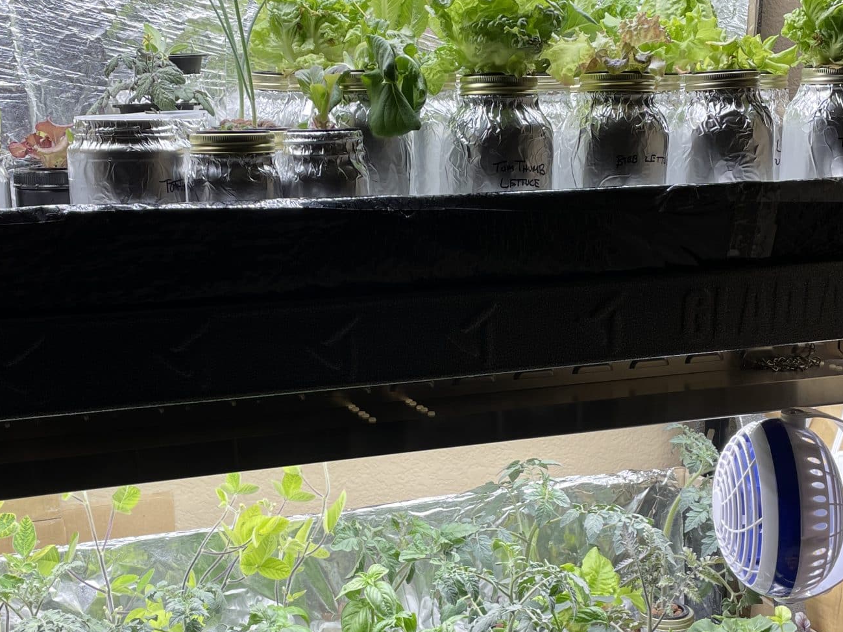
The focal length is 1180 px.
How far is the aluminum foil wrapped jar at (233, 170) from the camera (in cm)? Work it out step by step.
Edge pixels: (187, 165), (276, 165)
Physical size ≈ 7.3 cm
Size in pixels = 276 − 187 = 89 px
Depth = focal length × physical size / size in pixels = 1180 × 7.3 / 89 = 96.8 cm
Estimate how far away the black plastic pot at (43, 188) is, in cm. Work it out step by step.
Edge pixels: (10, 185), (69, 185)
Physical size ≈ 5.4 cm
Size in pixels = 69 − 10 = 59 px
Depth = focal length × physical size / size in pixels = 1180 × 5.4 / 59 = 108.0 cm
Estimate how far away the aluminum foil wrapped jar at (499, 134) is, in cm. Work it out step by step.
Edge pixels: (496, 74), (496, 192)
Physical size ≈ 10.6 cm
Size in pixels = 192 − 74 = 118 px
Depth = focal length × physical size / size in pixels = 1180 × 10.6 / 118 = 106.0 cm
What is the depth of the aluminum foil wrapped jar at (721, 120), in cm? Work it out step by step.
Edge pixels: (721, 71), (721, 182)
Physical size ≈ 10.6 cm
Size in pixels = 182 − 71 = 111 px
Depth = focal length × physical size / size in pixels = 1180 × 10.6 / 111 = 112.7 cm
